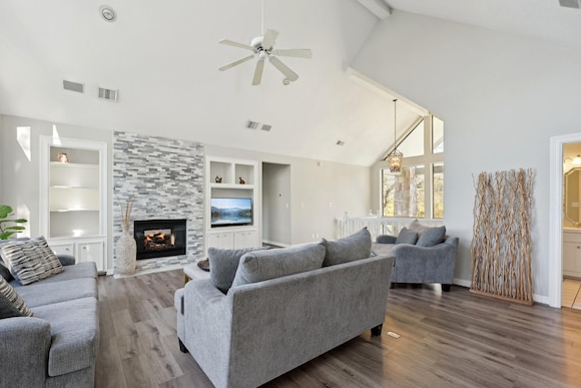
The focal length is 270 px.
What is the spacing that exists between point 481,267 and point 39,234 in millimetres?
6603

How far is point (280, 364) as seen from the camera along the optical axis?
1837 mm

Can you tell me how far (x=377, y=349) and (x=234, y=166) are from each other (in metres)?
4.90

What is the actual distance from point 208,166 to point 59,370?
4.69 metres

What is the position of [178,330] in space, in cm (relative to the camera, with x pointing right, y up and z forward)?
(-96, -117, 230)

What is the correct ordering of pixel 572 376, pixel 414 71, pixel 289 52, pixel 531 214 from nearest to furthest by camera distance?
pixel 572 376
pixel 289 52
pixel 531 214
pixel 414 71

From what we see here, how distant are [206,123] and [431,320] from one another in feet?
15.9

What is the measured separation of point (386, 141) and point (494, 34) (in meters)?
4.96

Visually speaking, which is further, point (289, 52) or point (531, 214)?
point (531, 214)

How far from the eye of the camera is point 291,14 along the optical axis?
420cm

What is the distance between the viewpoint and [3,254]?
2.57 meters

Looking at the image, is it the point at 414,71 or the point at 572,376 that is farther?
the point at 414,71

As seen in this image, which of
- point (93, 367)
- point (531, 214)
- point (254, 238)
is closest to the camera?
point (93, 367)

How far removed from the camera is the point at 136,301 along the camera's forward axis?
352 centimetres

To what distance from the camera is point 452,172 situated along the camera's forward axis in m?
4.34

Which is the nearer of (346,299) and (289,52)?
(346,299)

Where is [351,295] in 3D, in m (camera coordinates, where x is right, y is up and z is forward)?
(0.50, -0.84, 2.27)

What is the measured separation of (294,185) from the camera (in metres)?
7.35

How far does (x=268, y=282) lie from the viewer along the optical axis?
68.0 inches

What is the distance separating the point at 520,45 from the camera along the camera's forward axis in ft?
11.6

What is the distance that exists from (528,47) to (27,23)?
612 centimetres

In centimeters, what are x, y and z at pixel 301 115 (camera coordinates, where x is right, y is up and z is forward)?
(22, 173, 614)

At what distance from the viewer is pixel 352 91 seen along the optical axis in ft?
20.2
